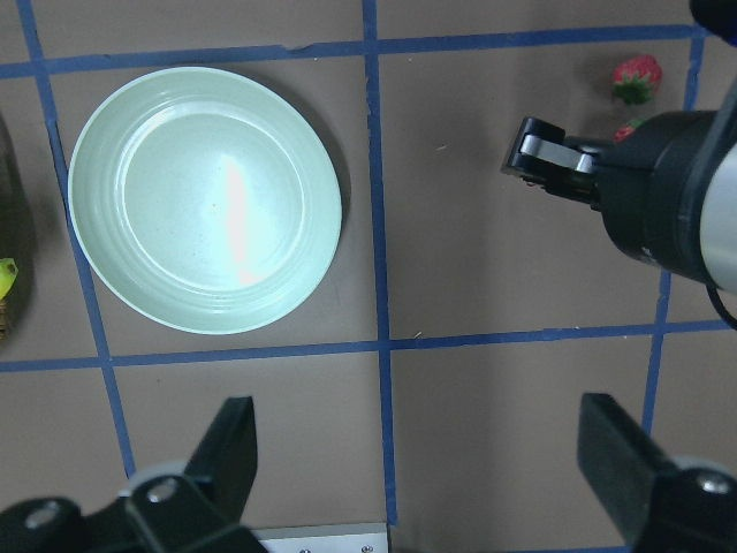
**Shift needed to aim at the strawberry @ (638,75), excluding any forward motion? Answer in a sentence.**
To aim the arm at the strawberry @ (638,75), jog it 6.4 inches right and 5.1 inches up.

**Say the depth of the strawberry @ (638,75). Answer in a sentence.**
From where the picture was taken, the strawberry @ (638,75) is about 14.6 inches away.

